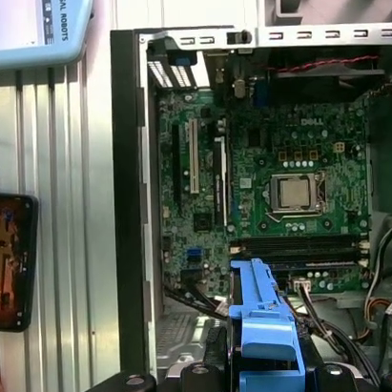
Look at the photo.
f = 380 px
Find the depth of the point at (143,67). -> 30.1 centimetres
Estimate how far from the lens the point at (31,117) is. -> 48.5 centimetres
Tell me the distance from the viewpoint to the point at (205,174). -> 44.1 centimetres
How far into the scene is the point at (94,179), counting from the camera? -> 47.5 centimetres
